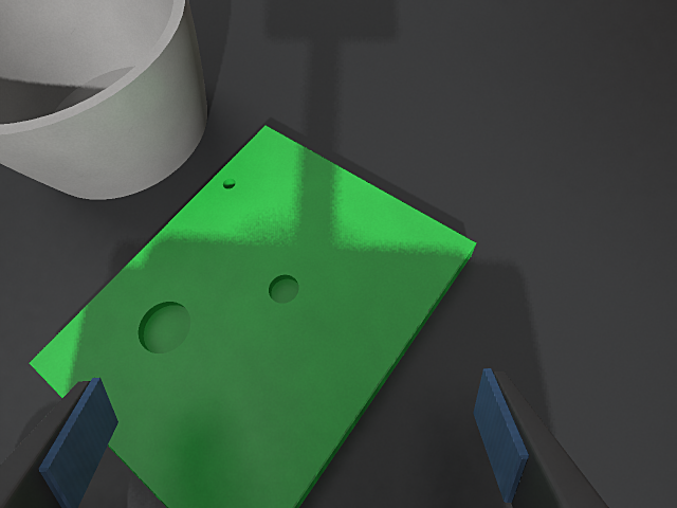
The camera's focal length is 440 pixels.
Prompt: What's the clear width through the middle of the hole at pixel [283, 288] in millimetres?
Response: approx. 11 millimetres

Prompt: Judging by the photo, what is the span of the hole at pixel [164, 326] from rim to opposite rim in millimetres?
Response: approx. 19 millimetres

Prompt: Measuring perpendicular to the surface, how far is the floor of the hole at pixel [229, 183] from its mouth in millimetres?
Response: approx. 5 millimetres

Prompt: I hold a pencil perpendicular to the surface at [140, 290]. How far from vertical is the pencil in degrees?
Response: approx. 0°

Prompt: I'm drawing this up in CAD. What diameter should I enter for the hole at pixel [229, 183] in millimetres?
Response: approx. 5 millimetres

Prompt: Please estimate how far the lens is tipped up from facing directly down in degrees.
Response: approx. 26°

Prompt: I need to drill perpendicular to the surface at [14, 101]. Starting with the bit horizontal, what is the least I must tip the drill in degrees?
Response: approx. 14°

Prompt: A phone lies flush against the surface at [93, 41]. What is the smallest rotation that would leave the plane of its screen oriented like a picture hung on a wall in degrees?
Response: approx. 14°

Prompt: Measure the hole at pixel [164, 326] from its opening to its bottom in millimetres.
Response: approx. 4 millimetres

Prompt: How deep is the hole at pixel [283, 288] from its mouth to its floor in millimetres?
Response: approx. 4 millimetres

